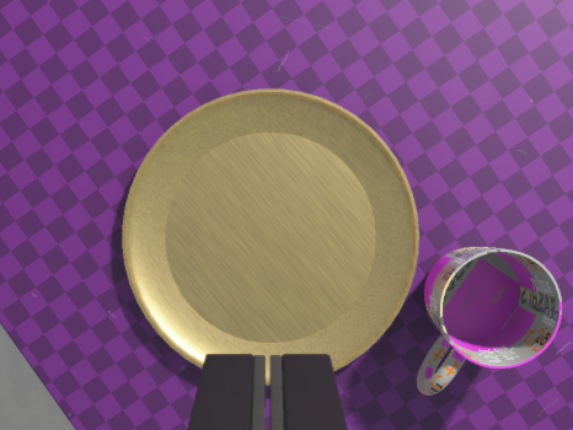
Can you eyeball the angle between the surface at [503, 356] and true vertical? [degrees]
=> approximately 1°
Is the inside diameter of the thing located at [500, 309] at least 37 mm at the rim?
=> yes
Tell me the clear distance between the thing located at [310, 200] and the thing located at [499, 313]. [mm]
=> approximately 10 mm
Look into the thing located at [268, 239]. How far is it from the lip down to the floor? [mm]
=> approximately 11 mm
